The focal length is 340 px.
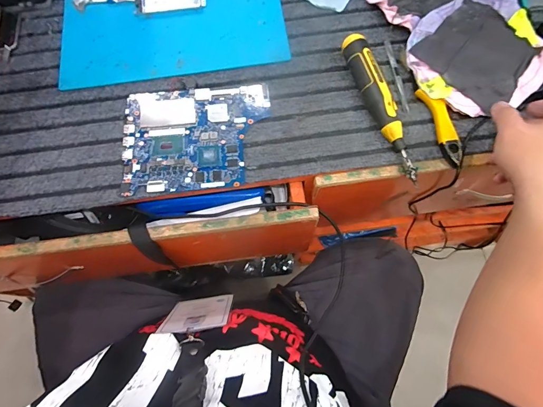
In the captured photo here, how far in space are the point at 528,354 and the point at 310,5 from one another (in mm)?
547

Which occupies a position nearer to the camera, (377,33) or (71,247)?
(71,247)

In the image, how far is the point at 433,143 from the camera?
1.499ft

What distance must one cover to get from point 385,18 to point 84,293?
68.1 centimetres

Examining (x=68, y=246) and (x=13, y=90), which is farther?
(x=13, y=90)

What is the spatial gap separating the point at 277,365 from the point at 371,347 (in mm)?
213

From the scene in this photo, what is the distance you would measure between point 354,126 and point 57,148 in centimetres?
42.1

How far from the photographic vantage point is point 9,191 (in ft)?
1.512

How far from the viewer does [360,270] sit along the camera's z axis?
578 millimetres

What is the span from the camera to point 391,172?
447 mm

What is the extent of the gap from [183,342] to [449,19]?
0.565 m

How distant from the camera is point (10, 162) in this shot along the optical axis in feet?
1.563

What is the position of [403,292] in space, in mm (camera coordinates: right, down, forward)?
(230, 155, 577)

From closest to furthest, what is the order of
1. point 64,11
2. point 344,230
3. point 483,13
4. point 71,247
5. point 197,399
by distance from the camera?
point 197,399, point 71,247, point 483,13, point 64,11, point 344,230

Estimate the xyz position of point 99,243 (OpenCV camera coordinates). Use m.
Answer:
(-0.225, 0.052, 0.440)

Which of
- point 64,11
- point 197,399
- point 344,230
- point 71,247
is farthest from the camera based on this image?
point 344,230

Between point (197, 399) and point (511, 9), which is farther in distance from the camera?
point (511, 9)

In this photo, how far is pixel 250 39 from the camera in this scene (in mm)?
526

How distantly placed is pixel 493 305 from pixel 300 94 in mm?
355

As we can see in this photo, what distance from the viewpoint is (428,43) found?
1.566 feet

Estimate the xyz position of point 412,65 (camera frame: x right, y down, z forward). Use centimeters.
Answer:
(19.8, -19.3, 47.7)

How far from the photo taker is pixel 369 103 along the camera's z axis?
0.464 m

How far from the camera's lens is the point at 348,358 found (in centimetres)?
49.8
